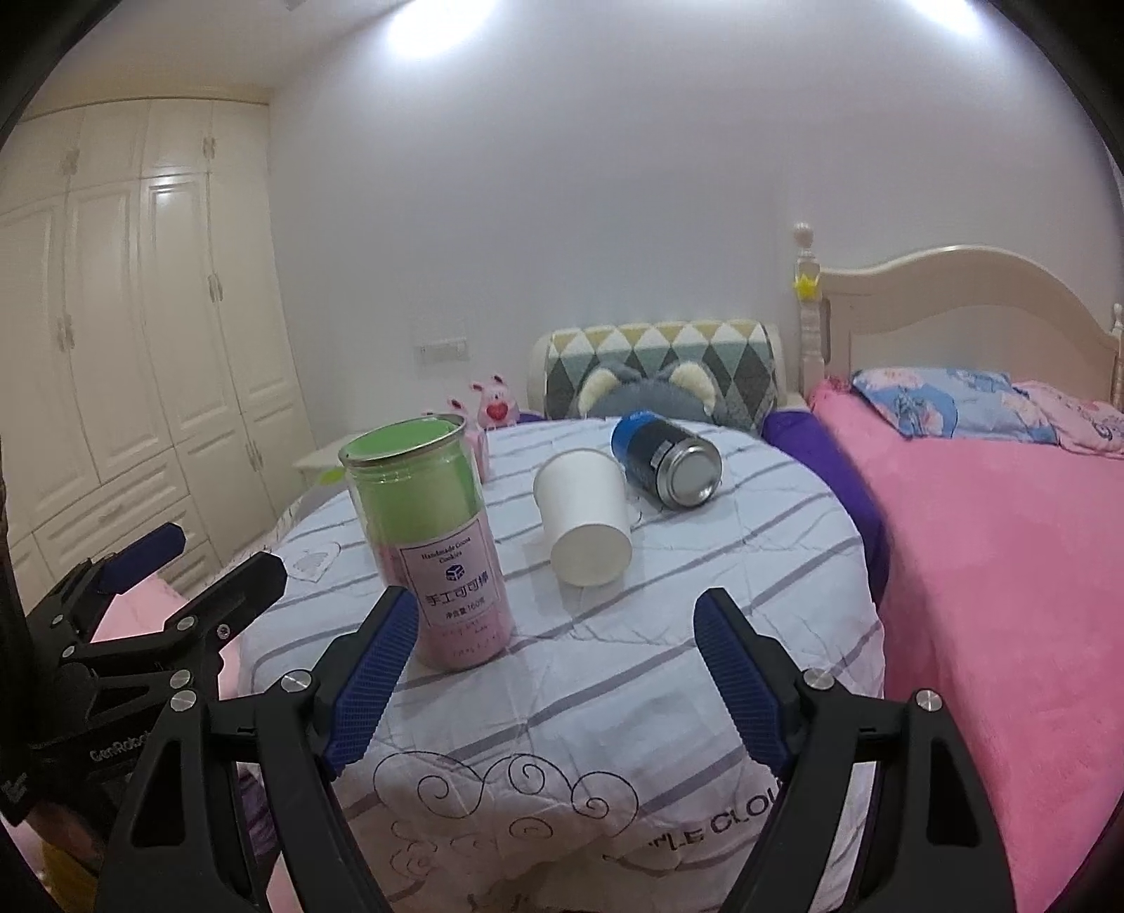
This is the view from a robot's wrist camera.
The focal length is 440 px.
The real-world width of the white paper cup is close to six centimetres.
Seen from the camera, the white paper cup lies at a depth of twenty-nine centimetres.
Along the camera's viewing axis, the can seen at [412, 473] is eighteen centimetres out.
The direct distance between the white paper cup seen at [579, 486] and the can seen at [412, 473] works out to thirteen centimetres.
